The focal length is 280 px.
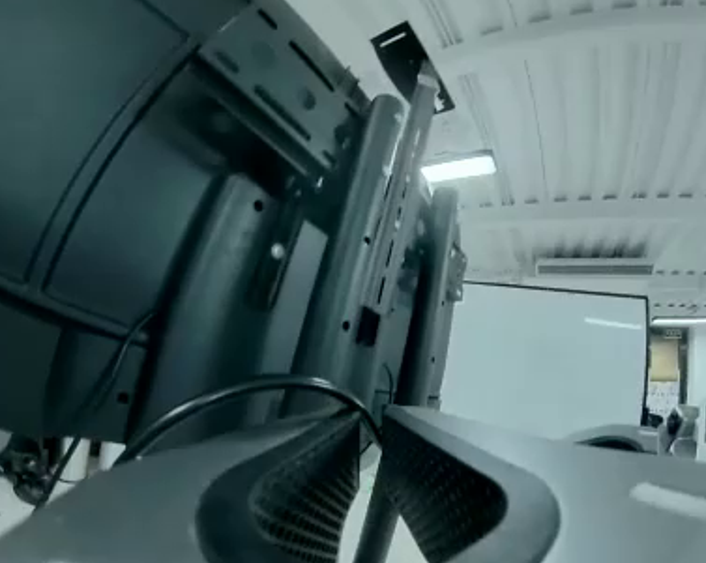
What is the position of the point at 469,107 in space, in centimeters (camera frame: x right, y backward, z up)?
(80.6, -168.3, 121.8)

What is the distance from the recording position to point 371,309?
0.373m

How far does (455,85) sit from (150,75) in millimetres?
1929

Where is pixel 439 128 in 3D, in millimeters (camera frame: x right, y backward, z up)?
(662, -1957, 1191)

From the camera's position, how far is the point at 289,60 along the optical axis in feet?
0.859

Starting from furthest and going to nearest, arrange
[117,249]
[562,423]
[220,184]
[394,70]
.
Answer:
[562,423]
[394,70]
[220,184]
[117,249]

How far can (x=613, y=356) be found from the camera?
42.16 inches

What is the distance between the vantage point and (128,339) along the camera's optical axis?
22.3 cm

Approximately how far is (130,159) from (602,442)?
0.502 m

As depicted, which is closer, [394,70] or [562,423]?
[394,70]

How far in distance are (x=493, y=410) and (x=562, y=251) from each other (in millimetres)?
2806

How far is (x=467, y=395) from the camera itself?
4.437 feet

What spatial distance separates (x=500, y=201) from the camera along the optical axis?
2566 mm

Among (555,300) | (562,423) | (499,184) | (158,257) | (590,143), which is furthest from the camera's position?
(499,184)

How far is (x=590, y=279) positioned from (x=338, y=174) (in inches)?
147.70

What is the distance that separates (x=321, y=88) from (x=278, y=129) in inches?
3.69

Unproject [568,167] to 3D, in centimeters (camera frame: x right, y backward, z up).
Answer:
(175.8, -185.4, 92.7)

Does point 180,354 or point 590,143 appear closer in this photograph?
point 180,354

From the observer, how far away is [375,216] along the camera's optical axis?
0.985 feet

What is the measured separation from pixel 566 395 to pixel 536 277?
265.7 centimetres

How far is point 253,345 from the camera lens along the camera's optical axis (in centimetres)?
30.3

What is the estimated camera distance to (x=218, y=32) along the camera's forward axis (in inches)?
7.80

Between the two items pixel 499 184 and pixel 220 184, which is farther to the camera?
pixel 499 184
